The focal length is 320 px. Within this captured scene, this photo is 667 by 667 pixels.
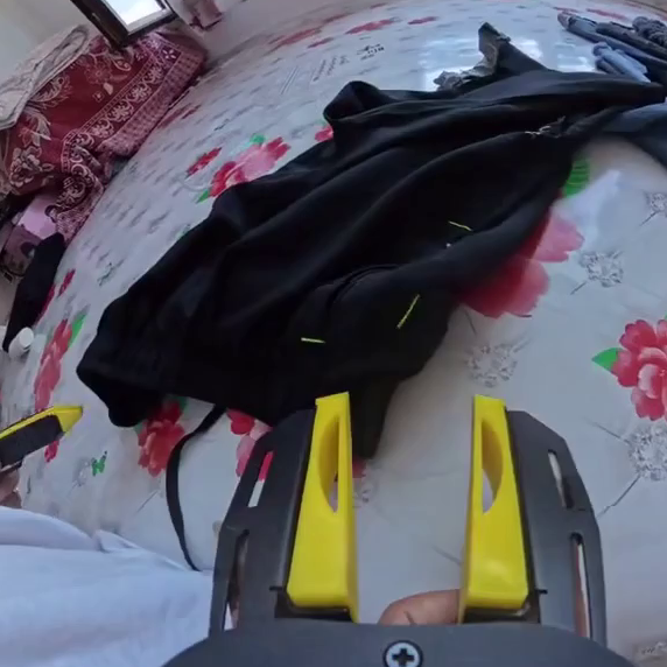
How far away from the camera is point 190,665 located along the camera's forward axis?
0.114 feet

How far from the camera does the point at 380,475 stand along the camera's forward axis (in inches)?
6.63

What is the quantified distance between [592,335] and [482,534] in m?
0.16

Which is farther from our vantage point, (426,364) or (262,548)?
(426,364)

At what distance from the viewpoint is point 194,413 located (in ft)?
0.83

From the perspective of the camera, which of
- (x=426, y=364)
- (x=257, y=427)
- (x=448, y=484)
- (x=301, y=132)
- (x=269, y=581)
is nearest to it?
(x=269, y=581)

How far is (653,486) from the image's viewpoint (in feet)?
0.32

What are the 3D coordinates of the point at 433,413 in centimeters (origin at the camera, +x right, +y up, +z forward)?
(5.6, -4.4, 17.3)

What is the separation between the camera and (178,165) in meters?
0.59

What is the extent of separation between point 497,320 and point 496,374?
0.118 ft

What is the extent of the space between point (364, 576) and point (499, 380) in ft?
0.44

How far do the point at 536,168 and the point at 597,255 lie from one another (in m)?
0.09

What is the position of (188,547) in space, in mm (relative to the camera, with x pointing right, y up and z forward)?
(-117, -151, 199)

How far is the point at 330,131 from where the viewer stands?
0.39m

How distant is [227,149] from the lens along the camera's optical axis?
1.654ft

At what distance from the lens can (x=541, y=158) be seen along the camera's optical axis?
21.2 cm

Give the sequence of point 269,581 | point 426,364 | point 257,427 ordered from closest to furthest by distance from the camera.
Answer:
1. point 269,581
2. point 426,364
3. point 257,427

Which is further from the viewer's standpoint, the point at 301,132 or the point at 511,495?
the point at 301,132

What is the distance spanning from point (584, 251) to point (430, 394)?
0.15 metres

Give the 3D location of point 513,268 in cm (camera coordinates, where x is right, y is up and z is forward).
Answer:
(11.5, 4.7, 19.3)

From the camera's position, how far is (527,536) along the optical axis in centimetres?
5.3

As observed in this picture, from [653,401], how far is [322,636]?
194 millimetres
